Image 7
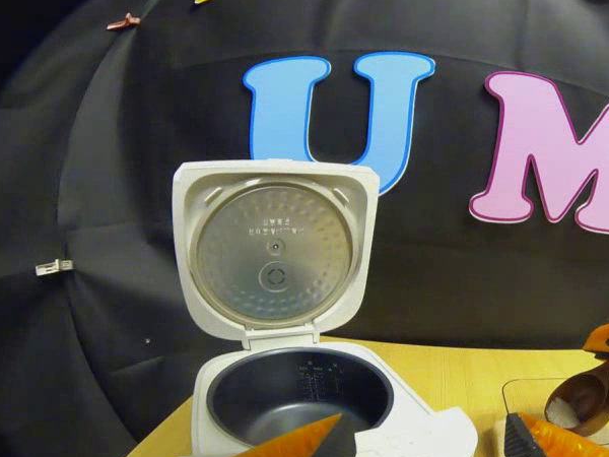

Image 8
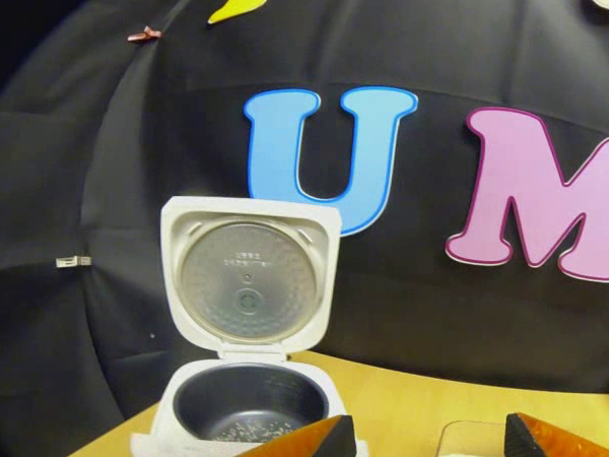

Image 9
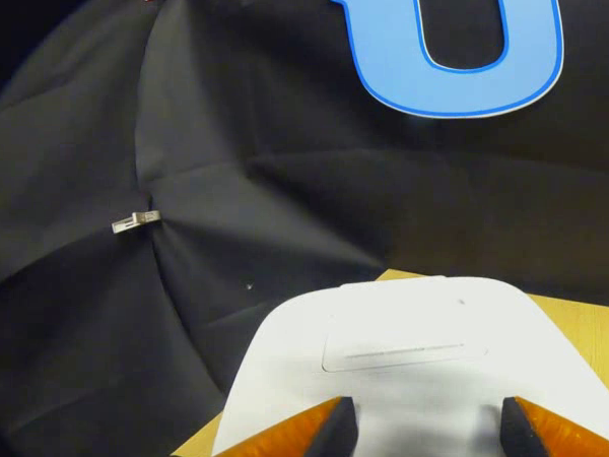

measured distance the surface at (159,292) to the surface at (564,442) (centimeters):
68.6
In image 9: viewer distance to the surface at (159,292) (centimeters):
62.2
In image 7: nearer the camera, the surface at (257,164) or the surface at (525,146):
surface at (257,164)
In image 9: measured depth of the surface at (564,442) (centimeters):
6.5
